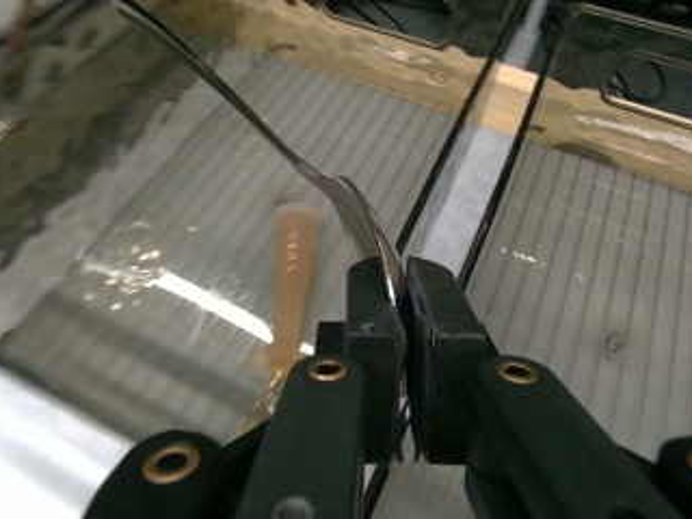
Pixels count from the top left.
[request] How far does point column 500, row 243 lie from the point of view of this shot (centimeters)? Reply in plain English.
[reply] Measured from the camera, point column 500, row 243 is 24.0 centimeters away.
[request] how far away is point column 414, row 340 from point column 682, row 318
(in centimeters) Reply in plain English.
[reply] A straight line from point column 682, row 318 to point column 414, row 340 would be 19.9 centimeters long.
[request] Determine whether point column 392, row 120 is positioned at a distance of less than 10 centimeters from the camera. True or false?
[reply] false
